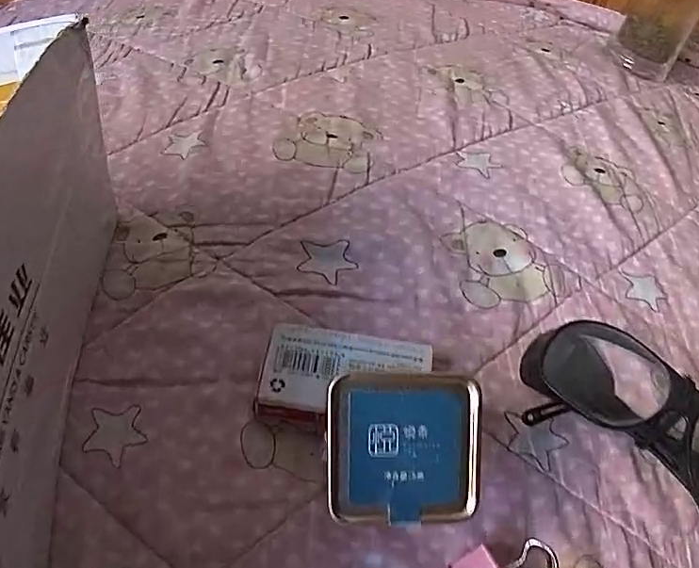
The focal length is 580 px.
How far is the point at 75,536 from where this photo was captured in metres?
0.191

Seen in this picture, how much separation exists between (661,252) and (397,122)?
0.610ft

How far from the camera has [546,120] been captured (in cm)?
40.3

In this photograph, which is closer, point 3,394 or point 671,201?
point 3,394

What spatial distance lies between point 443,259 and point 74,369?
182 millimetres

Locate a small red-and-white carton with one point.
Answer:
(338, 363)

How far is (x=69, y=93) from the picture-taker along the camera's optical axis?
201 millimetres

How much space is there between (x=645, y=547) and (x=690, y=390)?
75 mm

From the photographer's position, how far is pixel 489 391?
246mm

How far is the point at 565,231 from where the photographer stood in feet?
1.057

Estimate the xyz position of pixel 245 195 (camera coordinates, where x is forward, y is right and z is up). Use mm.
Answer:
(312, -57, 50)

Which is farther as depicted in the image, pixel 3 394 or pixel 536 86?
pixel 536 86

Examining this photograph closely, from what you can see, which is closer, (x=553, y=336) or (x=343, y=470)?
(x=343, y=470)

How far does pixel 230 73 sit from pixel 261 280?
0.204 meters

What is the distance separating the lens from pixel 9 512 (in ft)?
0.510

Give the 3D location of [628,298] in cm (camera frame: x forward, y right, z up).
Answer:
(29.4, 15.2, -0.2)

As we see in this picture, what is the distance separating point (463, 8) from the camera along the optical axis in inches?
20.48

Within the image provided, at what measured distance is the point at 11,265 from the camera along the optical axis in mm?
167

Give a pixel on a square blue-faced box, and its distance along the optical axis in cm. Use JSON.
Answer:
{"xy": [402, 449], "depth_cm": 16.9}
